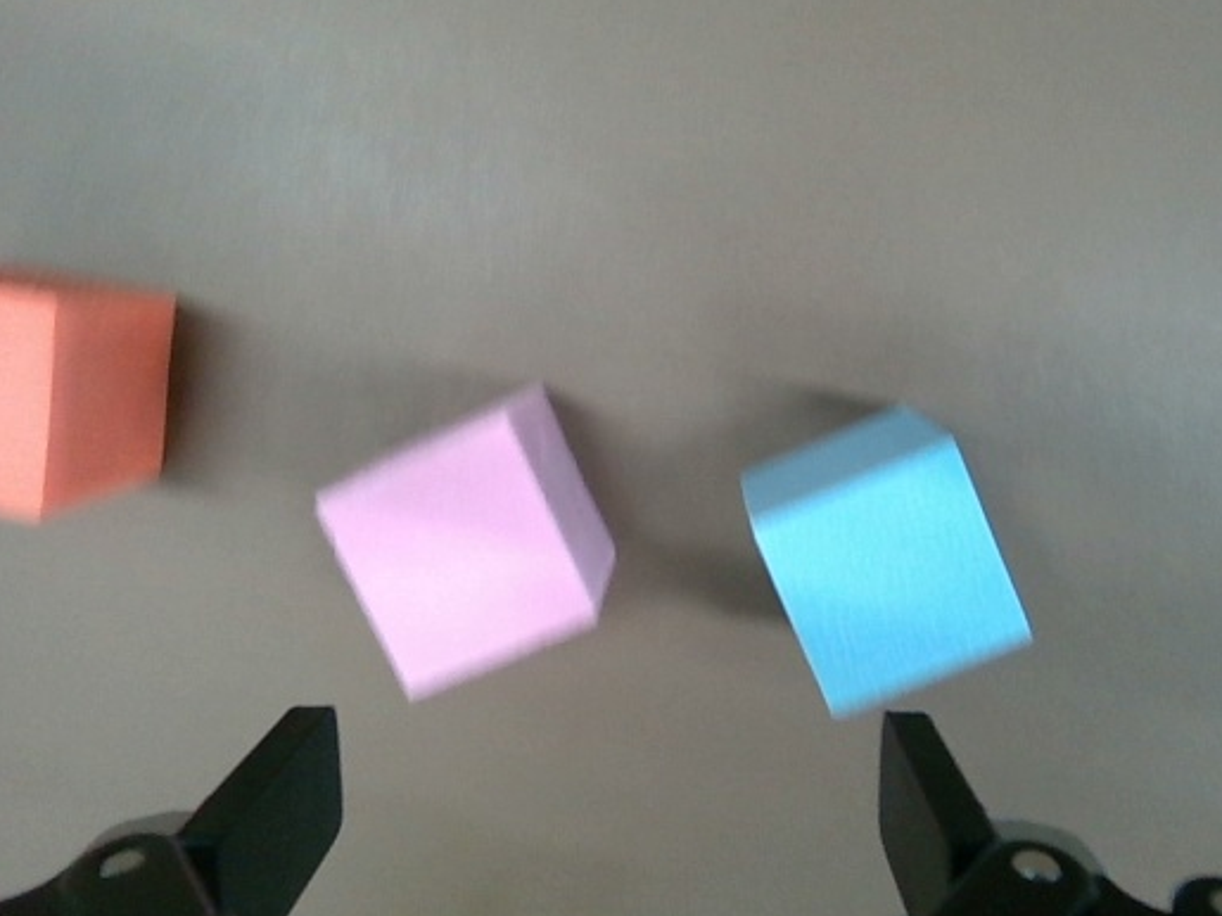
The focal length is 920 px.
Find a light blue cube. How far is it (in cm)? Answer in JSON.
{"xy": [888, 561], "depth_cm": 25.0}
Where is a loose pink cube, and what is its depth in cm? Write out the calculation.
Location: (468, 542)
Edges: (423, 439), (529, 651)
Apparent size = sqrt((529 - 423)**2 + (651 - 439)**2) = 237 px
Physical size ~ 6.6 cm
Depth = focal length * physical size / apparent size = 920 * 6.6 / 237 = 25.6 cm
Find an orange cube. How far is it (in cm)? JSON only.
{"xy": [34, 390], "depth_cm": 25.2}
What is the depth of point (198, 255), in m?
0.304
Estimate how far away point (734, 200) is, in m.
0.296
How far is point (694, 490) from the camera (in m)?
0.311
